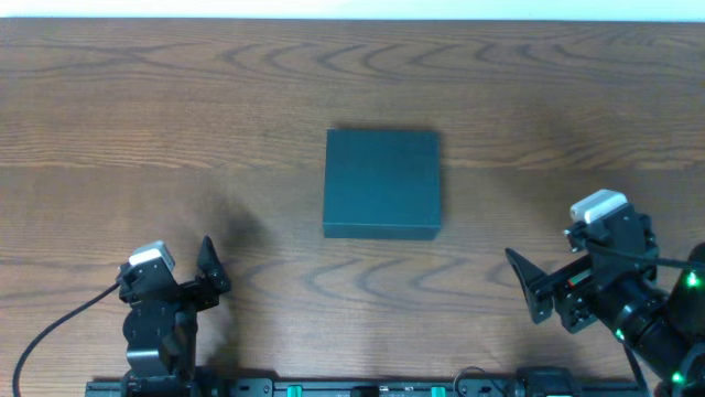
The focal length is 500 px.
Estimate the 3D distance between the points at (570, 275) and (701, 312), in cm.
11.4
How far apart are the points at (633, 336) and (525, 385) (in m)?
0.295
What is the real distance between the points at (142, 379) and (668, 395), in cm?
51.9
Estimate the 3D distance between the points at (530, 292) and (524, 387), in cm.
28.9
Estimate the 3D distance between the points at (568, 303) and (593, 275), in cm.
3.4
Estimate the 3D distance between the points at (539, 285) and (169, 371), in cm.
40.9
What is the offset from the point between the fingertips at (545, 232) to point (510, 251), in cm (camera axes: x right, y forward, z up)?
-4.5, -1.9, -2.0
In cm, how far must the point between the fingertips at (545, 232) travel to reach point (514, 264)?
5.3
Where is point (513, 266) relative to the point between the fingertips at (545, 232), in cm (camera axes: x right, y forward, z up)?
-4.0, -1.5, -3.6
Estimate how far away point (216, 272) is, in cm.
69.1
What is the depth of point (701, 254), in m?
0.370
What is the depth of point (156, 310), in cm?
57.1
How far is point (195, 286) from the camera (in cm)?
66.6
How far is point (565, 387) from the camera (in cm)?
67.7
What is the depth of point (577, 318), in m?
0.481
